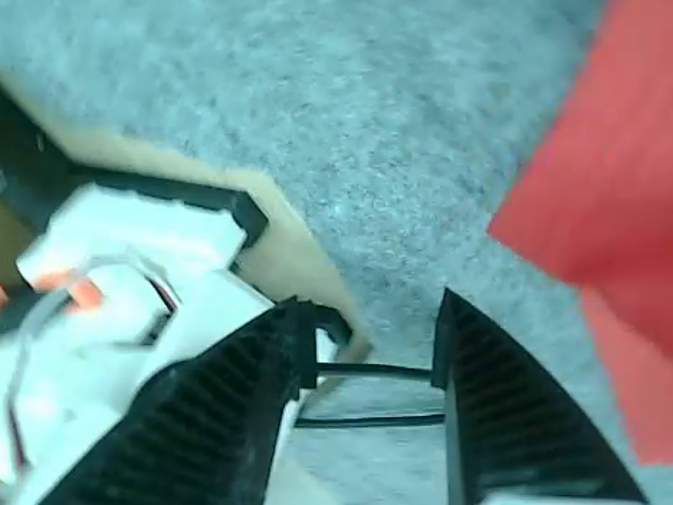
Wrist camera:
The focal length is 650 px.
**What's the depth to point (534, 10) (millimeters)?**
About 122 millimeters.

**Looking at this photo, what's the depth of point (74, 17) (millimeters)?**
About 155 millimeters.

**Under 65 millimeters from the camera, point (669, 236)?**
Nope.

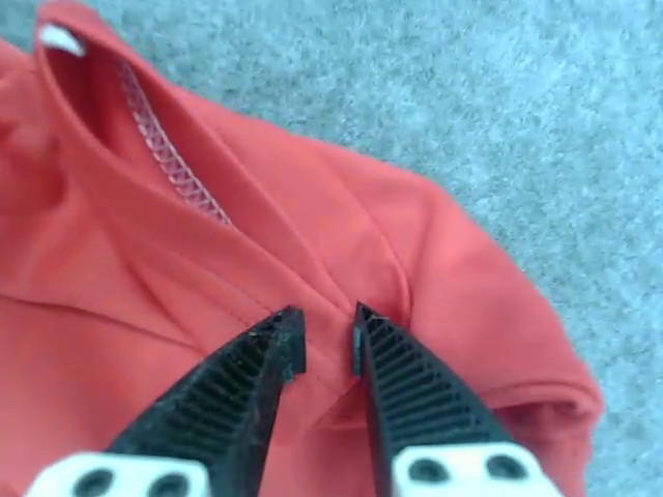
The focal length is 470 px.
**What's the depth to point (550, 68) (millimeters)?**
About 139 millimeters.

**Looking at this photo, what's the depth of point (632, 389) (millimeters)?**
About 168 millimeters.

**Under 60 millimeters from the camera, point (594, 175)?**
Nope.

